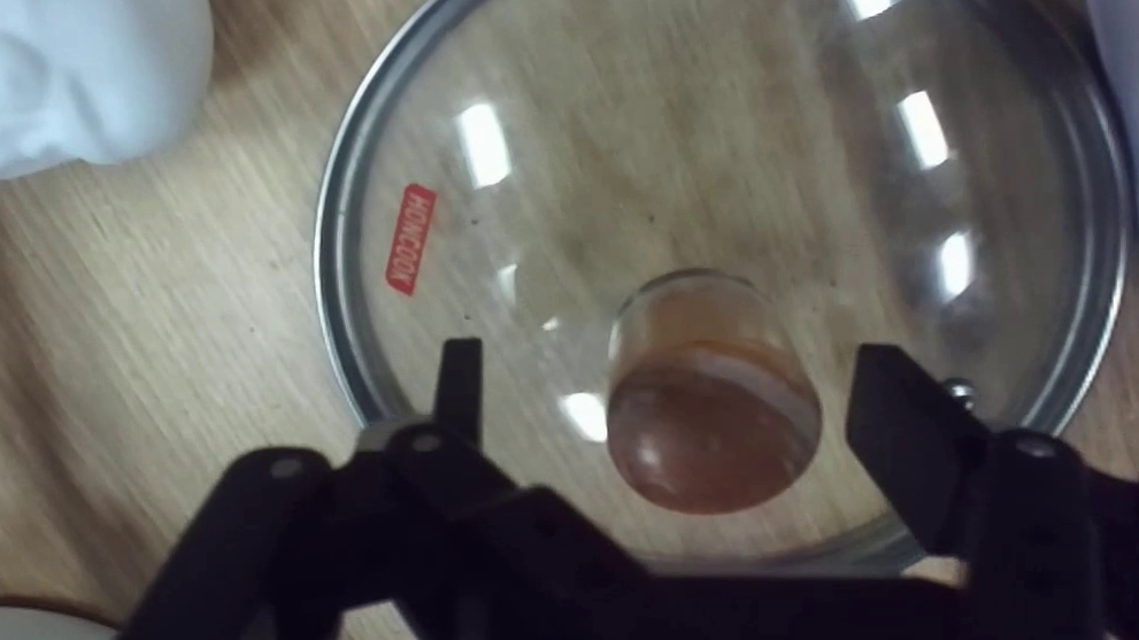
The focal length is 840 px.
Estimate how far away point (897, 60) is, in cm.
17.7
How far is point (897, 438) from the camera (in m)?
0.145
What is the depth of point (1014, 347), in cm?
19.9
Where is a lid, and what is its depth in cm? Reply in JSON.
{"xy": [736, 83], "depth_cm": 18.4}
